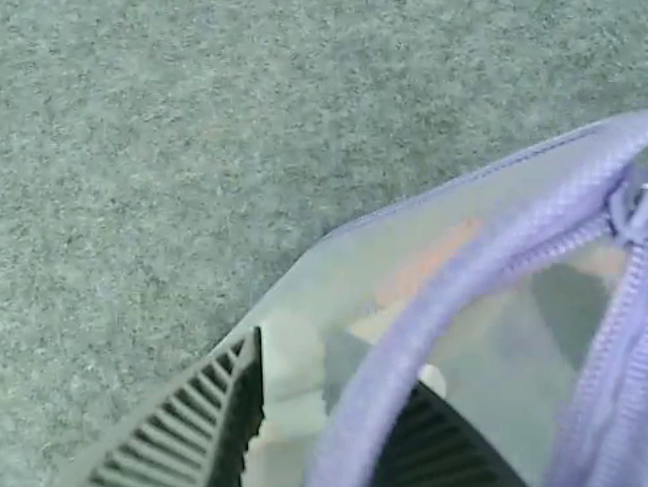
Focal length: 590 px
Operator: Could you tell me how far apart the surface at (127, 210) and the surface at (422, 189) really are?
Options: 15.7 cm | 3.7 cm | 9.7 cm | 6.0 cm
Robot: 15.7 cm
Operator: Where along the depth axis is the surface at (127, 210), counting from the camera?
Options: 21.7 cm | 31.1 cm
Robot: 31.1 cm
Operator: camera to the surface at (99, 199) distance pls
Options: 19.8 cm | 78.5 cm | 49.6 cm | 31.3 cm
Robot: 31.3 cm
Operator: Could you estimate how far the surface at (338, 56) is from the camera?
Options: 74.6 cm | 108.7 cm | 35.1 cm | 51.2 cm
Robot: 35.1 cm
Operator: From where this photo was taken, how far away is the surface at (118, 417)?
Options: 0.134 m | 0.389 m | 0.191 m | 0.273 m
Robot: 0.273 m
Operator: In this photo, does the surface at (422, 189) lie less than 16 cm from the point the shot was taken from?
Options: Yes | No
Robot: No
